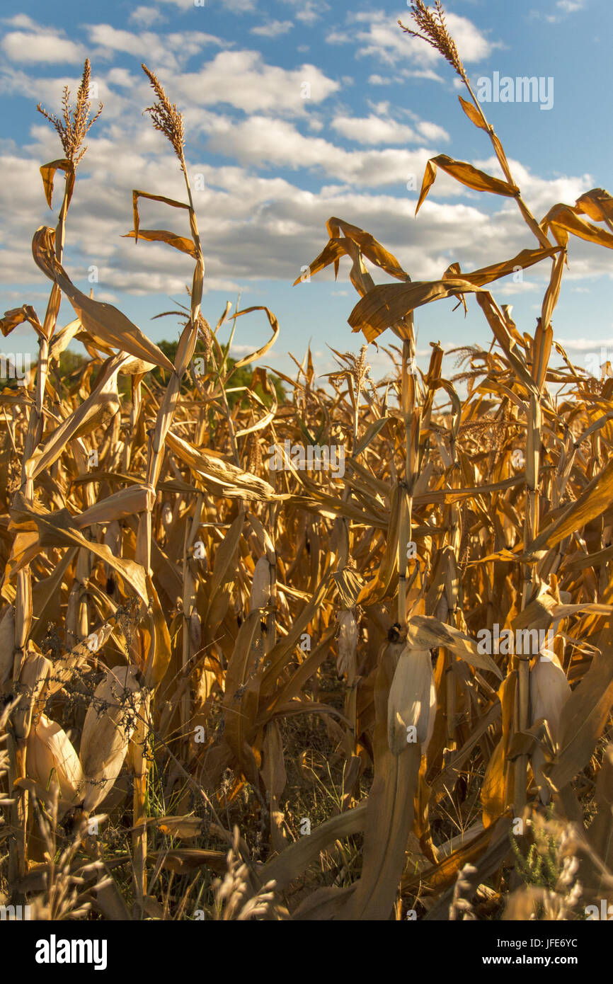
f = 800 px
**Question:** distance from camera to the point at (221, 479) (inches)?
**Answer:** 49.9

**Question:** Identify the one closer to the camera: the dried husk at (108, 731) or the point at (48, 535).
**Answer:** point at (48, 535)

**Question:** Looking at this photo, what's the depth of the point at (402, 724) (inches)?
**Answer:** 46.4

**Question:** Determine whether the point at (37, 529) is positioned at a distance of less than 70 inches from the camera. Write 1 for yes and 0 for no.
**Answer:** 1

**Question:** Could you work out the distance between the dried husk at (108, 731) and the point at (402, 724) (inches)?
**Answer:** 18.7

